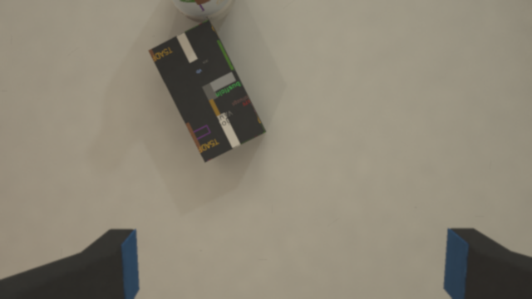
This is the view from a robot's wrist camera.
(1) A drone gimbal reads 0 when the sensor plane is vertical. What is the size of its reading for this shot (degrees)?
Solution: 87
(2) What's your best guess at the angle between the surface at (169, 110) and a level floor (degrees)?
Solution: 0
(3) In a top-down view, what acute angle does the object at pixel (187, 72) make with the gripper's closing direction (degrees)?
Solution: 64
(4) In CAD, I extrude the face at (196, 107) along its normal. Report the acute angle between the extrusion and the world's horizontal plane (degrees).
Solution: 90
